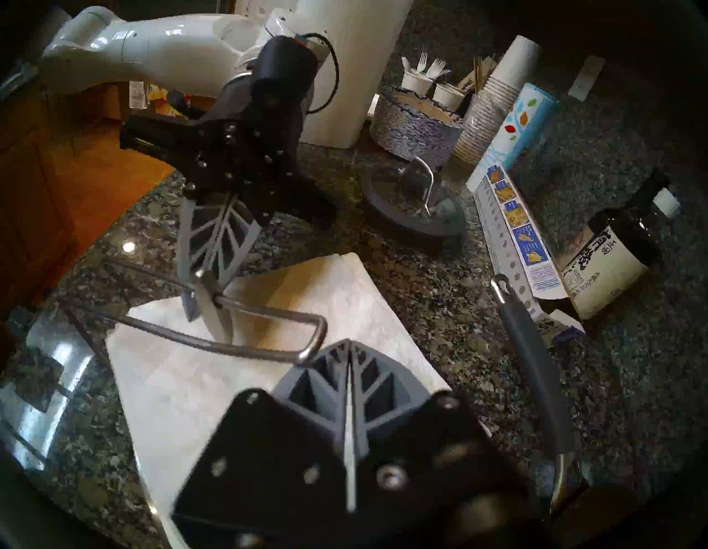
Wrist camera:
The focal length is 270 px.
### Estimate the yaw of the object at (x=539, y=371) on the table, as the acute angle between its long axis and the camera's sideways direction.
~71°

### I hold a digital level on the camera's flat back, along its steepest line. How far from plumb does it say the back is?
~46°

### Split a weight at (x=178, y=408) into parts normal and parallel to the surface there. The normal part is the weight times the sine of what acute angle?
~74°

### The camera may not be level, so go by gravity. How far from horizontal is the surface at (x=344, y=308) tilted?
~14°

